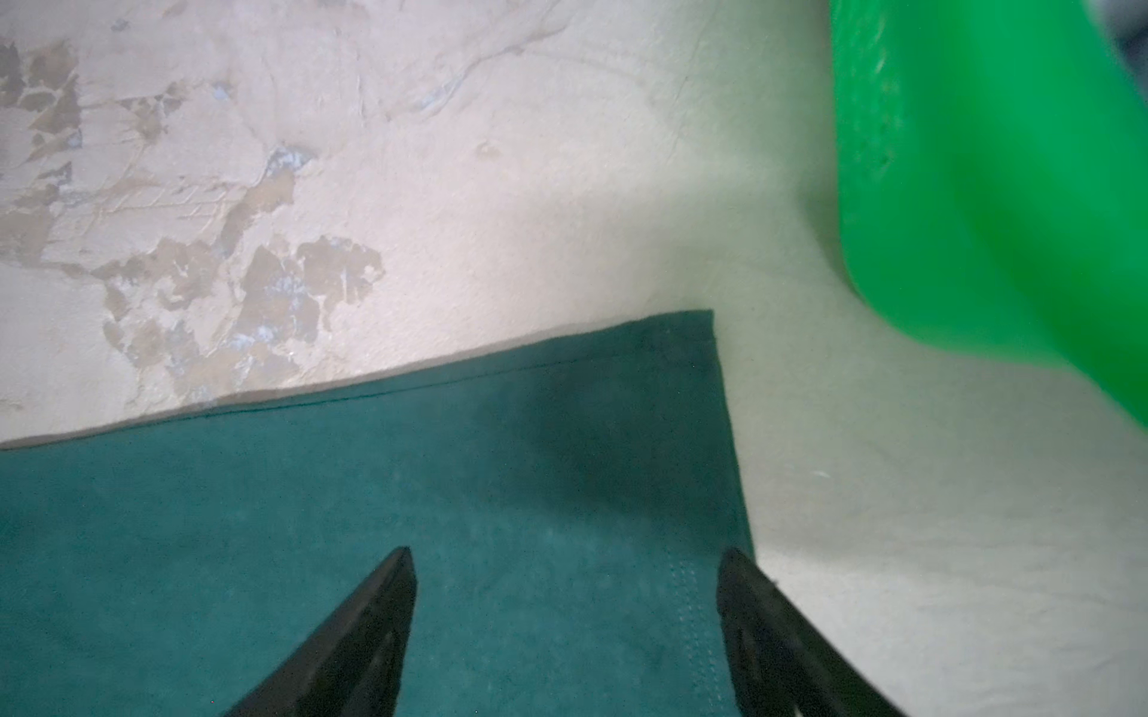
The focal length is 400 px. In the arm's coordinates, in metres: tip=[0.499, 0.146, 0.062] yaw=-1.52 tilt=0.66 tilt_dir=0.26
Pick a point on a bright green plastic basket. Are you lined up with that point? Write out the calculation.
Bright green plastic basket: pixel (1046, 95)
Spot straight below the gripper: (581, 539)
Gap right in the picture ≈ 0.056 m
Gap up in the picture ≈ 0.062 m
Picture right, in the arm's axes = (cos(yaw), sin(yaw)) = (cos(-1.52), sin(-1.52)) = (0.051, -0.999)
Picture up, in the arm's axes = (-sin(yaw), cos(yaw)) = (0.999, 0.051)
Move = gap right × picture right + gap up × picture up = 0.056 × (0.051, -0.999) + 0.062 × (0.999, 0.051) = (0.065, -0.053) m
Goal = tip + move = (0.499, 0.146) + (0.065, -0.053) = (0.564, 0.093) m
Length of the move = √(0.065² + (-0.053)²) = 0.084 m
Lined up (within 0.02 m)? 0.084 ≥ 0.02, so no
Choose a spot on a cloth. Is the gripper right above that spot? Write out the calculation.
Cloth: pixel (544, 464)
Spot straight below the gripper: (581, 539)
Gap right in the picture ≈ -0.012 m
Gap up in the picture ≈ 0.023 m
Picture right, in the arm's axes = (cos(yaw), sin(yaw)) = (cos(-1.52), sin(-1.52)) = (0.051, -0.999)
Picture up, in the arm's axes = (-sin(yaw), cos(yaw)) = (0.999, 0.051)
Move = gap right × picture right + gap up × picture up = -0.012 × (0.051, -0.999) + 0.023 × (0.999, 0.051) = (0.022, 0.013) m
Goal = tip + move = (0.499, 0.146) + (0.022, 0.013) = (0.521, 0.159) m
Length of the move = √(0.022² + 0.013²) = 0.026 m
Lined up (within 0.02 m)? 0.026 ≥ 0.02, so no
